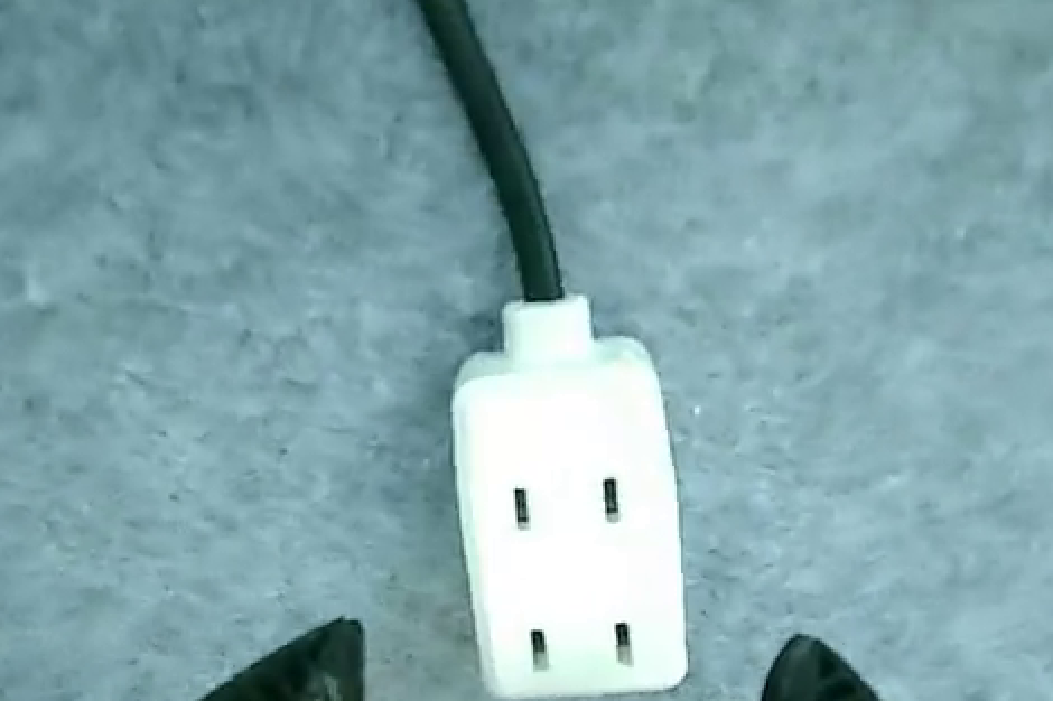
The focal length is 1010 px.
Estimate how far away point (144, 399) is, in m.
0.162
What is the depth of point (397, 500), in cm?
16.7
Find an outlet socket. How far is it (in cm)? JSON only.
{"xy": [570, 469], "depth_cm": 13.8}
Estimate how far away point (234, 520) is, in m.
0.170
